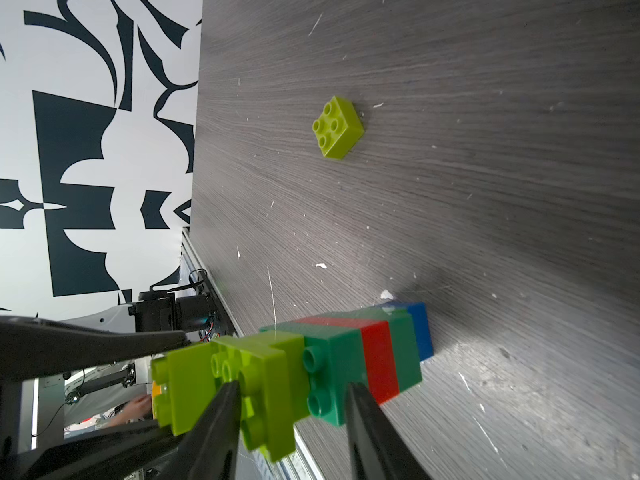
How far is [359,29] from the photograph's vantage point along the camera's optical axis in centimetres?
21.9

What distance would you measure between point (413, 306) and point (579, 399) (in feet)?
0.25

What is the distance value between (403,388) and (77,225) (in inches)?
30.40

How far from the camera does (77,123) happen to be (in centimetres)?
53.1

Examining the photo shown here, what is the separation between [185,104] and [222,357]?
691 millimetres

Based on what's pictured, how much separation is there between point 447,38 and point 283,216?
0.687 ft

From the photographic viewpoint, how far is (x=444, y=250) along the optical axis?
0.558 feet

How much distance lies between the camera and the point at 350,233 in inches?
9.10

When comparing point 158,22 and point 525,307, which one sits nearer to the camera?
point 525,307

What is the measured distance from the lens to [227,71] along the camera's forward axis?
0.45 metres

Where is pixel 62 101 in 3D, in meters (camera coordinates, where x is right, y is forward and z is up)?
(-0.528, 0.508, 0.265)

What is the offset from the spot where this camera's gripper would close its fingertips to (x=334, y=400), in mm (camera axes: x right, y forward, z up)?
(12, 8, -5)

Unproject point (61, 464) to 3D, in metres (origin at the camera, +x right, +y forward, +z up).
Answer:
(-0.118, 0.112, -0.095)

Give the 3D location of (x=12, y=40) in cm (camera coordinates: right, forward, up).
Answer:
(-56.0, 44.5, 34.0)

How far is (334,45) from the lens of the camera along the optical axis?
0.794ft

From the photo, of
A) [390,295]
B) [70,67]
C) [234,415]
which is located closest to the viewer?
[234,415]

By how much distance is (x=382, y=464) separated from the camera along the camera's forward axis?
0.06 meters

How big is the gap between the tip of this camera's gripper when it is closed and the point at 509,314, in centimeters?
11.6

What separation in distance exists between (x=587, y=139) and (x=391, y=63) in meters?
0.12

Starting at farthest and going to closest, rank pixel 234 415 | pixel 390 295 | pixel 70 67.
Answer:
pixel 70 67 → pixel 390 295 → pixel 234 415

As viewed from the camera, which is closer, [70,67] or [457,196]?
[457,196]

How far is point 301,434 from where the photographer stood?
0.30 meters

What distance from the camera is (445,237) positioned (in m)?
0.17

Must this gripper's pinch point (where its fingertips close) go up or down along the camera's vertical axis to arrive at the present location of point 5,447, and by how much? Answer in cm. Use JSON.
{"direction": "down", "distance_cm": 3.5}

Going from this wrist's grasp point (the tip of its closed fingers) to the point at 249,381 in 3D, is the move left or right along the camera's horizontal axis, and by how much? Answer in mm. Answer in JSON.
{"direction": "left", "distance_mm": 18}

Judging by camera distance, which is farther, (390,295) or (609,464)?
(390,295)

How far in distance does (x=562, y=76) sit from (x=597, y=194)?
5.1 cm
